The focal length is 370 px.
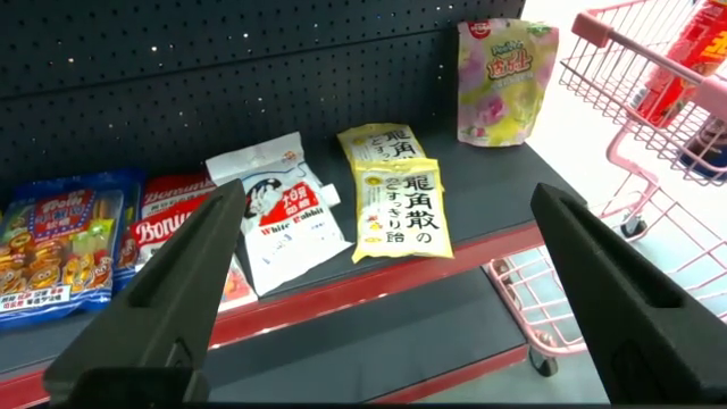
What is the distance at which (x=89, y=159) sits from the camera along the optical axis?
0.55 metres

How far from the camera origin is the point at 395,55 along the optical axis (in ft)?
1.97

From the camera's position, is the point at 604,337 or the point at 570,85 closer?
the point at 604,337

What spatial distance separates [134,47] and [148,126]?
11.6cm

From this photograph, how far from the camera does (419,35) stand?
59.0 centimetres

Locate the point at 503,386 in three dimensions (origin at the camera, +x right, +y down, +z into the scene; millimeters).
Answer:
(326, 404, 862)

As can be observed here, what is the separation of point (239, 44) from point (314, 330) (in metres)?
0.59

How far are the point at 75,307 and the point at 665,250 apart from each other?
1.51m

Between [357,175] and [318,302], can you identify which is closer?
[318,302]

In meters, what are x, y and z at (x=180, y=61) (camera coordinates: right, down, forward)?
(-0.248, -0.204, 0.502)

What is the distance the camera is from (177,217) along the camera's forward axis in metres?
0.48

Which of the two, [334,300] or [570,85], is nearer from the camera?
[334,300]

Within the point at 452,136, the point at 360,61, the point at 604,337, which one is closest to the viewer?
the point at 604,337

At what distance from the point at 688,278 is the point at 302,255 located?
1.25 metres

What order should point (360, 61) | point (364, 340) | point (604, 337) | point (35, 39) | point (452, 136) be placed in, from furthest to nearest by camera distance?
point (364, 340)
point (452, 136)
point (360, 61)
point (35, 39)
point (604, 337)

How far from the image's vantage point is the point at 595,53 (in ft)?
1.77

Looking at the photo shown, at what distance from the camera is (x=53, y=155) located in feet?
1.74

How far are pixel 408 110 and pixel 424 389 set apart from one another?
571mm

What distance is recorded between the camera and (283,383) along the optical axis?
2.502 feet

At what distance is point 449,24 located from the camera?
1.944ft

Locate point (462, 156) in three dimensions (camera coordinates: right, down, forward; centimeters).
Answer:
(17.3, -9.7, 64.4)

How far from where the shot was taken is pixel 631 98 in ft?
1.83

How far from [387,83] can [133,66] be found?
375mm
